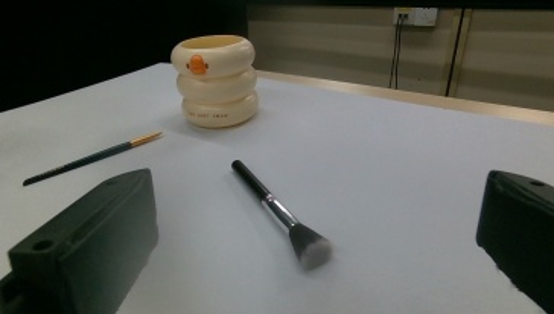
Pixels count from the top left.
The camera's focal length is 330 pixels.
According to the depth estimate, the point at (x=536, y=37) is forty-six inches from the camera.
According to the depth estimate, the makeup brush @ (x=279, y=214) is ten inches from the camera.
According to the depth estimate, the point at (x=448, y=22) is fifty-one inches from the camera.
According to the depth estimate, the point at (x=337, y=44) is sixty-one inches from the camera.
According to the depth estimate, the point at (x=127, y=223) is three inches from the camera.
